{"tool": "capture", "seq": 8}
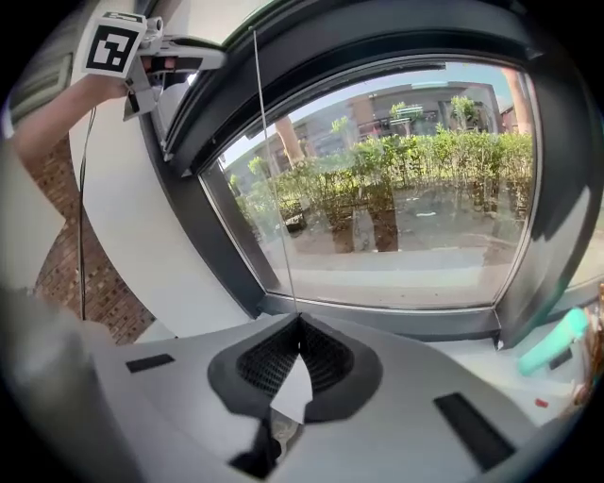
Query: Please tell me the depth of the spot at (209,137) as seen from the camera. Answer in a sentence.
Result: Relative to the camera, the spot at (209,137) sits at a depth of 22.2 cm.
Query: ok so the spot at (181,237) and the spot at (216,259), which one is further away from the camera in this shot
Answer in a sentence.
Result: Between the spot at (181,237) and the spot at (216,259), the greater distance from the camera belongs to the spot at (216,259).
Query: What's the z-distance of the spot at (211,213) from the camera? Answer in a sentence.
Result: The spot at (211,213) lies at roughly 44.5 cm from the camera.
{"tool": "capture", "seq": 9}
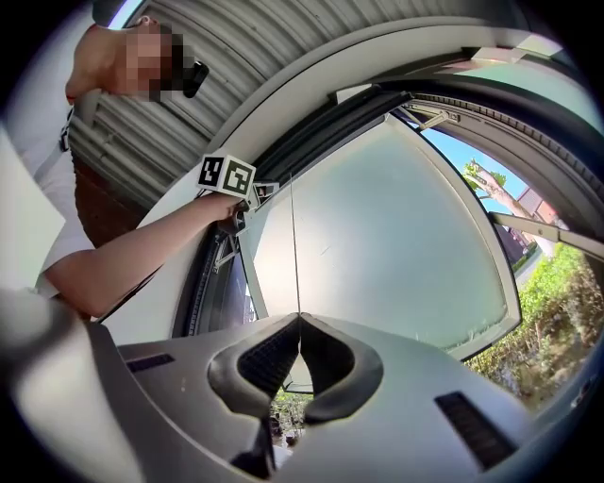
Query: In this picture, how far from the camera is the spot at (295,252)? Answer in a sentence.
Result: The image puts the spot at (295,252) at a depth of 50.0 cm.
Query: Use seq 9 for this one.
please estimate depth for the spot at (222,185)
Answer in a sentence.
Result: In camera coordinates, the spot at (222,185) has a depth of 20.7 cm.
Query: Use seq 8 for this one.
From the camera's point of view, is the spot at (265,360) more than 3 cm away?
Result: yes
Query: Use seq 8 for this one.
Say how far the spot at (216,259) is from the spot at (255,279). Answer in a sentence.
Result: The 3D distance between the spot at (216,259) and the spot at (255,279) comes to 19.5 cm.
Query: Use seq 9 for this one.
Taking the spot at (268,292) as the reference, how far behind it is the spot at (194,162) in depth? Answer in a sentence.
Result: How much farther the spot at (194,162) is than the spot at (268,292) from the camera: 72.7 cm.
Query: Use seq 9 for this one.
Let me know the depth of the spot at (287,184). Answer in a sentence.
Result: From the look of it, the spot at (287,184) is 57.6 cm from the camera.
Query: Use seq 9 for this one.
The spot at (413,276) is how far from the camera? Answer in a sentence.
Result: The distance between the lens and the spot at (413,276) is 31.9 cm.
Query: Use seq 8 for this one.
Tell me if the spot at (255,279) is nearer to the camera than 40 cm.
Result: no
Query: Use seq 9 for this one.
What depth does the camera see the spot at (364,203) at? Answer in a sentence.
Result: From where the picture was taken, the spot at (364,203) is about 41.6 cm away.
